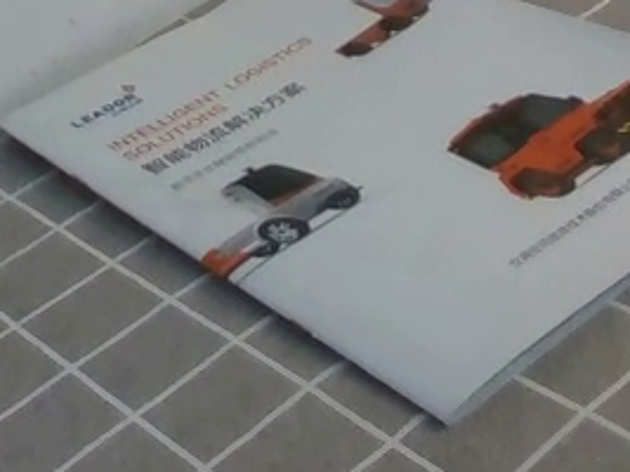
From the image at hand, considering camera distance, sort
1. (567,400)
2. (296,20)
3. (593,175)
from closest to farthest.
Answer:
(567,400) → (593,175) → (296,20)

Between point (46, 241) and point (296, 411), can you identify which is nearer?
point (296, 411)

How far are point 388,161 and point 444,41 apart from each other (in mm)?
98

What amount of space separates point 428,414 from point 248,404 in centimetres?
6.3

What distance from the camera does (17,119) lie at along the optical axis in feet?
2.21

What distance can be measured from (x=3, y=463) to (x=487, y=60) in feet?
0.95

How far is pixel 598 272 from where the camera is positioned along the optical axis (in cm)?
52.7

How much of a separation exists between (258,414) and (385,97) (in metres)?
0.20

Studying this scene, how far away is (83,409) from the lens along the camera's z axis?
1.685 feet

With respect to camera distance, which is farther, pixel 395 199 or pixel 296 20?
pixel 296 20

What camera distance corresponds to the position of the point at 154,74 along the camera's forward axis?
27.30 inches

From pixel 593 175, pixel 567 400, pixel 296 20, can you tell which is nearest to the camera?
pixel 567 400

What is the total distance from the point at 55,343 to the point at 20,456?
5.9 cm

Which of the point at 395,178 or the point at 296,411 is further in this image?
the point at 395,178

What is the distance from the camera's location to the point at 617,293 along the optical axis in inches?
20.44

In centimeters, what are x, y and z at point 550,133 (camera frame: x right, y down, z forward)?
(9.7, -4.3, 60.0)

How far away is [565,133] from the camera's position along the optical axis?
0.60m

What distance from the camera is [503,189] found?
0.57 metres

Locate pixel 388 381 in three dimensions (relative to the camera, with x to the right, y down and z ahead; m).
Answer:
(0.025, 0.050, 0.499)

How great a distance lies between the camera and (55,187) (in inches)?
24.79

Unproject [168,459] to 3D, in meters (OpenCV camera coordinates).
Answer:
(-0.050, 0.076, 0.489)

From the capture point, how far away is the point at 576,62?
63.9 cm

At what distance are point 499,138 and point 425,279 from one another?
0.311 feet
